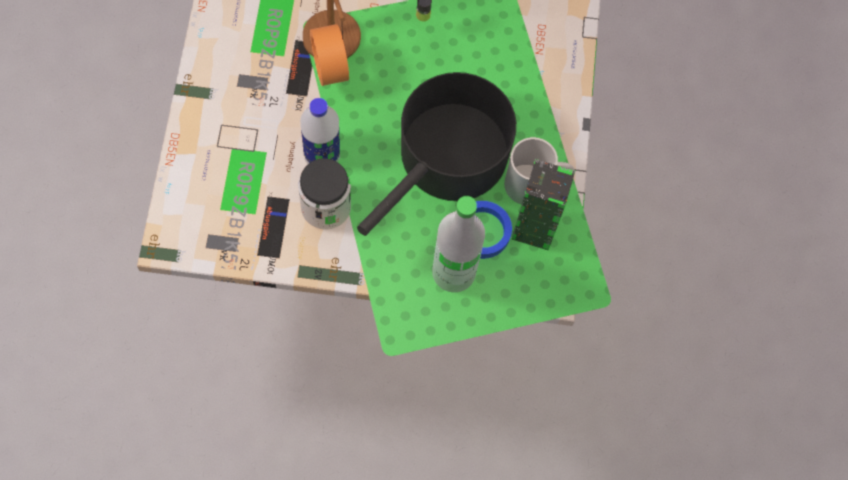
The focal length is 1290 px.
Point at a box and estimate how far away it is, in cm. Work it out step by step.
Location: (543, 204)
Opposite edges: (523, 199), (562, 210)
Apparent size = sqrt((562 - 523)**2 + (210 - 199)**2) = 41 px
Physical size ~ 6.6 cm
Depth = focal length * physical size / apparent size = 1290 * 6.6 / 41 = 207.7 cm
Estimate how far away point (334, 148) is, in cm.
224.1
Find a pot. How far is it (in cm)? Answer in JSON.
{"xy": [451, 140], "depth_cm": 233.0}
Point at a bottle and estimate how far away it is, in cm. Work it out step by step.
Location: (458, 247)
Opposite edges: (437, 239), (481, 249)
Apparent size = sqrt((481 - 437)**2 + (249 - 239)**2) = 45 px
Physical size ~ 7.2 cm
Depth = focal length * physical size / apparent size = 1290 * 7.2 / 45 = 206.4 cm
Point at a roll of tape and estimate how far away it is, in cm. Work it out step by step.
Location: (329, 55)
Opposite edges: (324, 27), (335, 82)
Apparent size = sqrt((335 - 324)**2 + (82 - 27)**2) = 56 px
Physical size ~ 9.6 cm
Depth = focal length * physical size / apparent size = 1290 * 9.6 / 56 = 221.1 cm
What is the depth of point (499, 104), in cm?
228.2
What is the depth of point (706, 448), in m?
2.813
